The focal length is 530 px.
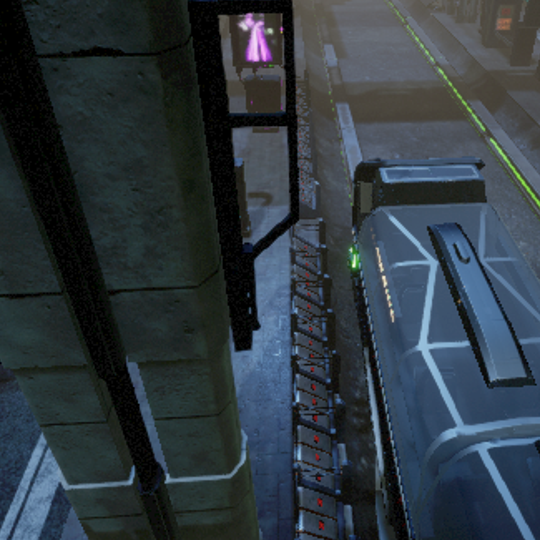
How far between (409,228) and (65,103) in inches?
303

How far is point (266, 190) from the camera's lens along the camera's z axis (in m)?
18.6

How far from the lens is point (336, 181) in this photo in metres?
20.5

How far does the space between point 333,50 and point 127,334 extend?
31021 millimetres

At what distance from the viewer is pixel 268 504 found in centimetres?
1016

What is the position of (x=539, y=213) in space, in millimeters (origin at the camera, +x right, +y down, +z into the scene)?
(9743, -2078, 18037)

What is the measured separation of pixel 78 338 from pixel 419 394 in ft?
16.7

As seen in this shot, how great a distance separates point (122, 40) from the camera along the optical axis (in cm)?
340

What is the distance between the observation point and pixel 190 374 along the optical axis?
5523mm

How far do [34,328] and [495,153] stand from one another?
21167 mm

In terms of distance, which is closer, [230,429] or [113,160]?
[113,160]

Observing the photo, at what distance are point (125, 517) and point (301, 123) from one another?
17.6 metres

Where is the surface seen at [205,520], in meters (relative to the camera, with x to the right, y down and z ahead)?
(-0.75, 3.09, 7.20)

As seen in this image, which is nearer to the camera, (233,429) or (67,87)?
(67,87)

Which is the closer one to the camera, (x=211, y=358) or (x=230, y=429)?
(x=211, y=358)

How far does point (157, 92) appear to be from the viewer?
361 cm

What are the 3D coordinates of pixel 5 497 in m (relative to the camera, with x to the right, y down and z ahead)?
(-4.67, 4.01, 10.79)

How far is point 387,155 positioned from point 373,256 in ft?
44.5

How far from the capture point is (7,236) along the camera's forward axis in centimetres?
442

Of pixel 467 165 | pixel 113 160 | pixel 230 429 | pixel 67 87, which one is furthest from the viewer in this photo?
pixel 467 165

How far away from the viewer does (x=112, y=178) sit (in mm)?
4057

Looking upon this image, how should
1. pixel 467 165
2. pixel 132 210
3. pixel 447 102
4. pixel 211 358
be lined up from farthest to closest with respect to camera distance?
pixel 447 102
pixel 467 165
pixel 211 358
pixel 132 210

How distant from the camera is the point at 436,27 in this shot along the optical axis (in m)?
35.8
